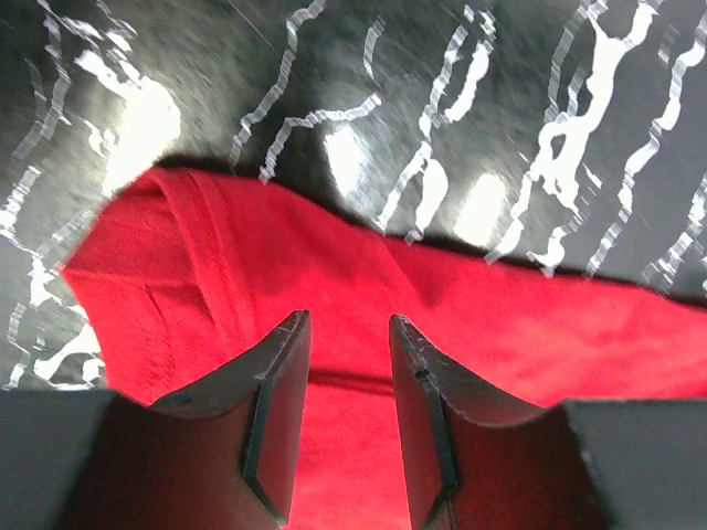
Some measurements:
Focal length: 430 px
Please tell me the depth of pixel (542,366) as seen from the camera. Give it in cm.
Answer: 21.0 centimetres.
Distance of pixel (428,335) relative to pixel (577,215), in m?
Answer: 0.083 metres.
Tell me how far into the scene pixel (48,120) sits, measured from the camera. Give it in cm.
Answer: 13.1 centimetres.
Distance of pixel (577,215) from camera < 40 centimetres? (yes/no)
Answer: Yes.
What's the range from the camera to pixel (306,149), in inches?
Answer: 5.9 inches.
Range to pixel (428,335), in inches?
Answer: 7.4 inches.
